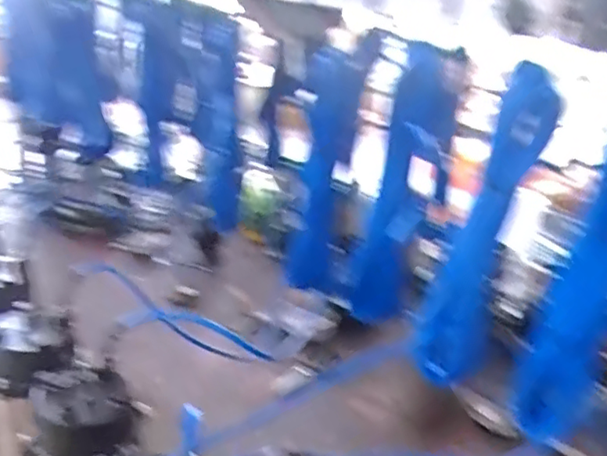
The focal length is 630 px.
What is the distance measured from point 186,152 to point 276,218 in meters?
0.684

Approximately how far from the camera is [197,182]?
1.805 meters

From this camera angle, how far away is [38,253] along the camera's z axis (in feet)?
3.227

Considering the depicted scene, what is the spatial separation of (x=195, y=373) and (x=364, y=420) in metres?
0.372

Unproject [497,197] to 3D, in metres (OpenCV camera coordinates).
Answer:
(0.203, -0.032, 0.665)

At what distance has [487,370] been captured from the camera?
3.255 feet

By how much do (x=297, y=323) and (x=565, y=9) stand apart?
859 millimetres

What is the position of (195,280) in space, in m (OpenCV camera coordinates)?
(-0.263, 0.129, 1.518)

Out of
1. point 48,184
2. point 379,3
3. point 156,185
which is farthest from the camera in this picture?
point 156,185

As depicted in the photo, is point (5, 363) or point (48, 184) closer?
point (5, 363)

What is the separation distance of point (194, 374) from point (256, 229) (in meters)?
0.552

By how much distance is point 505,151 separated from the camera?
643 mm

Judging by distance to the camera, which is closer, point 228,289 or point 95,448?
point 95,448

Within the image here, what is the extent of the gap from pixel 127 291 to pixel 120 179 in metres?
0.710

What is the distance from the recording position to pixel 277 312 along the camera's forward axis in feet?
4.411

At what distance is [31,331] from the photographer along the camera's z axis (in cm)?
79.9

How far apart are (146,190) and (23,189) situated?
0.308 m

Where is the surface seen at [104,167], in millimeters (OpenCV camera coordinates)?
(-482, -147, 1492)

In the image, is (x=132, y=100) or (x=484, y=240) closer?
(x=484, y=240)

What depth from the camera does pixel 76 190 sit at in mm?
1506

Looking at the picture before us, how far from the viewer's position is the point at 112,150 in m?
1.456

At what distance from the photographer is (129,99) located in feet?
6.054

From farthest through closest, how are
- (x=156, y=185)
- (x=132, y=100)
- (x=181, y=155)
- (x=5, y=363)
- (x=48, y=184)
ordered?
1. (x=181, y=155)
2. (x=132, y=100)
3. (x=156, y=185)
4. (x=48, y=184)
5. (x=5, y=363)
